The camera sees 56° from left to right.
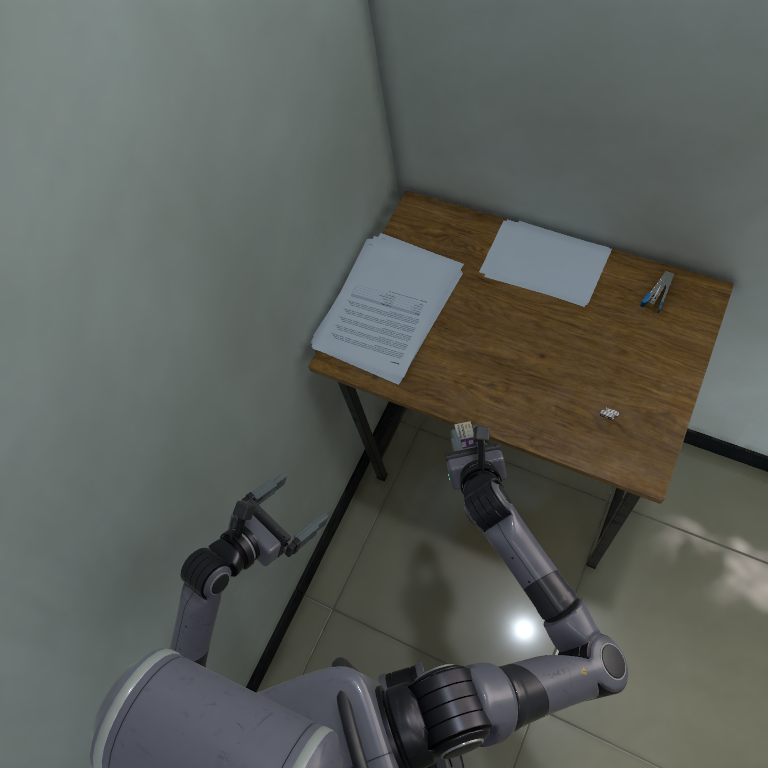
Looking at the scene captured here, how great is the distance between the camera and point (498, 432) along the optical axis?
4.617 feet

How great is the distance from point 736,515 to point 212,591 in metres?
1.572

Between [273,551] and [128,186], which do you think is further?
[273,551]

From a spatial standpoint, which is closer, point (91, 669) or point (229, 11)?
point (229, 11)

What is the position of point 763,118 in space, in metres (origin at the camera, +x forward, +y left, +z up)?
(1.138, -0.595, 0.416)

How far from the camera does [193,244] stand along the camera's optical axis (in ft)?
3.457

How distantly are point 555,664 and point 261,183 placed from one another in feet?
2.801

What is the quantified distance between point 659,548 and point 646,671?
1.089 ft

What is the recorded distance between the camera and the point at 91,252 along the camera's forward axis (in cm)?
87.2

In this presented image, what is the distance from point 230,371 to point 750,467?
1589 mm

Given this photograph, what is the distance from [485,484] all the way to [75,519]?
0.610 m

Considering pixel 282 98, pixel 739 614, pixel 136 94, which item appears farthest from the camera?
pixel 739 614

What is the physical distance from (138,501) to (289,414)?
1.586 ft

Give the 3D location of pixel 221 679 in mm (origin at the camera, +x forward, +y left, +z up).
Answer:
(754, 169, -307)

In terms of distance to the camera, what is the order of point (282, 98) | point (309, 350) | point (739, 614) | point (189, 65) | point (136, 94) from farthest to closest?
point (739, 614) → point (309, 350) → point (282, 98) → point (189, 65) → point (136, 94)

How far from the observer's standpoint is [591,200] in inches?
57.62

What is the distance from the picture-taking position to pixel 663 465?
1339 millimetres

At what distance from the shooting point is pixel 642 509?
209.0 cm

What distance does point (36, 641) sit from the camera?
1034 millimetres

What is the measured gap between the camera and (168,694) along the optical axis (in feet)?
2.346

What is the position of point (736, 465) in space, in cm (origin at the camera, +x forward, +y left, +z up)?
(211.2, -102.5, -23.7)

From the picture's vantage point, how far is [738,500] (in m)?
2.068

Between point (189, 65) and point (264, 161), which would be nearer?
point (189, 65)
